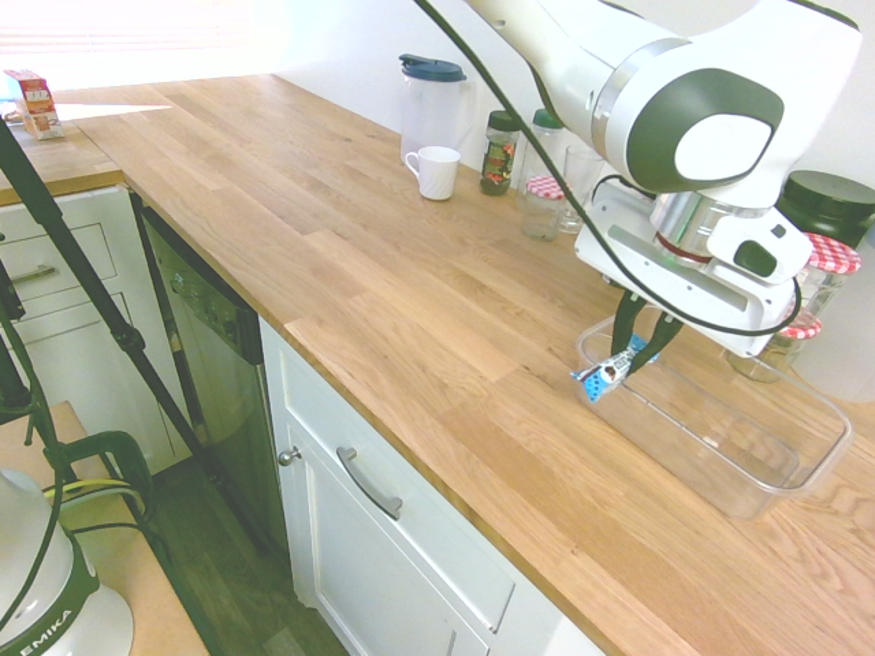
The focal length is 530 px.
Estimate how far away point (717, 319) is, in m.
0.474
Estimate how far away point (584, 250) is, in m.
0.548
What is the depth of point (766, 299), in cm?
43.2
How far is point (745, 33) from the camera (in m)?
0.344
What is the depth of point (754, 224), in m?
0.421
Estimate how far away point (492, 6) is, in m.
0.366
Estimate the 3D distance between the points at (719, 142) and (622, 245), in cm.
17.2
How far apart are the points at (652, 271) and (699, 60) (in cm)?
20.7
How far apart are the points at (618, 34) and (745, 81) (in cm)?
9.7
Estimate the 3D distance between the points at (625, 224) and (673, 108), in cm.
17.9
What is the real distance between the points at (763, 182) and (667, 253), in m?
0.101
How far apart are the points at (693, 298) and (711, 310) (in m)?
0.018
